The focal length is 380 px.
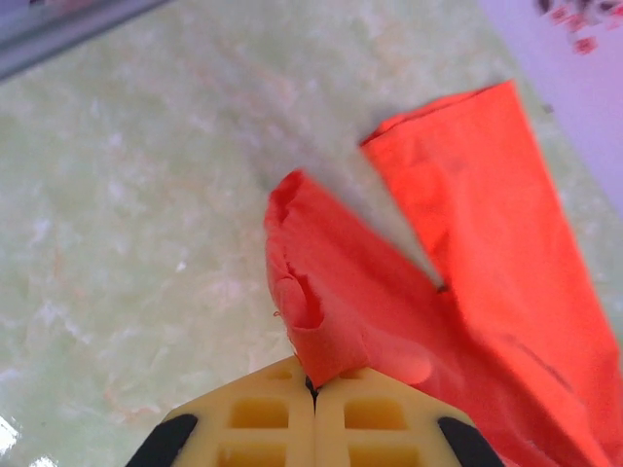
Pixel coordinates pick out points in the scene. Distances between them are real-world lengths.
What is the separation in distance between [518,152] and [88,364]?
0.513 metres

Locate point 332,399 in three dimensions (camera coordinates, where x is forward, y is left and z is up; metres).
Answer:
(0.069, -0.004, -0.030)

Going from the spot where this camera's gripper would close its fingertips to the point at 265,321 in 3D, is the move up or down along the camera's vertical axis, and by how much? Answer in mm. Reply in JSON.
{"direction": "down", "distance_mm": 46}

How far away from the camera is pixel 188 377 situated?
0.297 m

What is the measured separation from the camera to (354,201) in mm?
387

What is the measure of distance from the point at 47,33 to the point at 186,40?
0.108 meters

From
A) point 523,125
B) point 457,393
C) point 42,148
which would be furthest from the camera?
point 523,125

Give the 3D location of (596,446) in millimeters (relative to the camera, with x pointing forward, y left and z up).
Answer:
(406, -304, -228)

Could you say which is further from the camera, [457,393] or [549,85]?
[549,85]

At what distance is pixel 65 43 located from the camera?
0.307 m

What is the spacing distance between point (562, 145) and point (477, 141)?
19.4cm

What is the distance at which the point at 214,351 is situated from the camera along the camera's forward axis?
1.010 feet

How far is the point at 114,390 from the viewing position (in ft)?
0.901

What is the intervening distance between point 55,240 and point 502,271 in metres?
0.432

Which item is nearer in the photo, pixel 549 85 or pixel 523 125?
pixel 523 125

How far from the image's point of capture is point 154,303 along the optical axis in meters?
0.295

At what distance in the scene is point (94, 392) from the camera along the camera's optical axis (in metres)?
0.270

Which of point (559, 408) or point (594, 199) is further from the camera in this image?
point (594, 199)

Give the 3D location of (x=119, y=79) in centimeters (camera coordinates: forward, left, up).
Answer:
(31.1, 15.8, 12.6)

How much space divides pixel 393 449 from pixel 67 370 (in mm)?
284

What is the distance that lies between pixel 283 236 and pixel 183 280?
92 millimetres

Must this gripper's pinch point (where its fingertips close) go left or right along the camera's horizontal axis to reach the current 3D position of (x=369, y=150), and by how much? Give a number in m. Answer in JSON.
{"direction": "right", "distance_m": 0.059}

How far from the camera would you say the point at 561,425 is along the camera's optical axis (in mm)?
394

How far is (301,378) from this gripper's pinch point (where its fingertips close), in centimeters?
1.8

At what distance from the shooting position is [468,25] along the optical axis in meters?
0.507

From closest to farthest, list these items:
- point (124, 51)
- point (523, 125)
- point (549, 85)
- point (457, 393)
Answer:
point (124, 51) < point (457, 393) < point (523, 125) < point (549, 85)

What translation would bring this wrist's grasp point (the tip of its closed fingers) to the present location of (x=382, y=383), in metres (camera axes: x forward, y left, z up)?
(-0.020, -0.013, 0.000)
